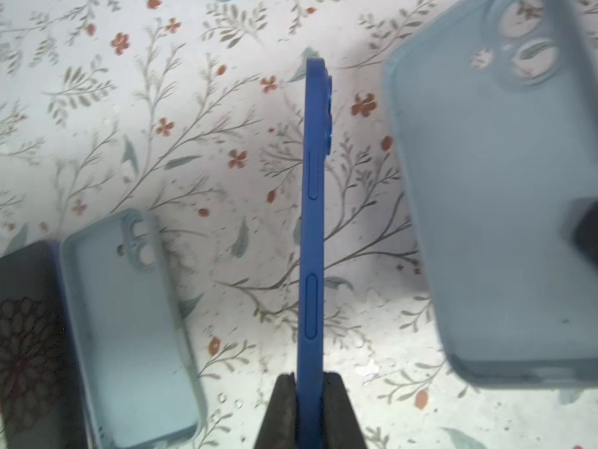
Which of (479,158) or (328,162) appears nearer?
(479,158)

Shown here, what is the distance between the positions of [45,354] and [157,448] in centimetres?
10.0

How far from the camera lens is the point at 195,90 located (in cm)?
22.4

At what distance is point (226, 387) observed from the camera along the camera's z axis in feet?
0.650

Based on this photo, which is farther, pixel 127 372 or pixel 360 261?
pixel 127 372

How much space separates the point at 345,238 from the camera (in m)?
0.192

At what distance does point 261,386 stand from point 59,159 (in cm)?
22.4

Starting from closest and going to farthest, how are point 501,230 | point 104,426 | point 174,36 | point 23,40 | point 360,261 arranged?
point 501,230, point 360,261, point 104,426, point 174,36, point 23,40

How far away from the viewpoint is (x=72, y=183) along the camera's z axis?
0.237m

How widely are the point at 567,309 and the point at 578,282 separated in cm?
1.0

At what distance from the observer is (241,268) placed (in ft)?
0.669

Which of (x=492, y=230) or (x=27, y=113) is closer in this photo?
(x=492, y=230)

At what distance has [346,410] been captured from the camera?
0.076 meters

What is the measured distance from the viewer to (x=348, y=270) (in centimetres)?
19.0

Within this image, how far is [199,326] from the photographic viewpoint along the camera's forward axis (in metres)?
0.206

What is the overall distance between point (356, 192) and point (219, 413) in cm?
16.0

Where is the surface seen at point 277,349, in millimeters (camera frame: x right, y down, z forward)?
(-14, 75, 194)

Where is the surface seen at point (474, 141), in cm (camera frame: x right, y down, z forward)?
(7.4, -3.2, 12.2)

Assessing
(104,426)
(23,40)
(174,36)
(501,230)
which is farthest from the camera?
(23,40)

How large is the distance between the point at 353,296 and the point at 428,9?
0.607ft

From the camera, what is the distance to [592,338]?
4.27 inches

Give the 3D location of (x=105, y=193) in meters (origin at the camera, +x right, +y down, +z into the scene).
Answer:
(-0.145, -0.022, 0.230)

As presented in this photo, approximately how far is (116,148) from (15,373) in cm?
16.5
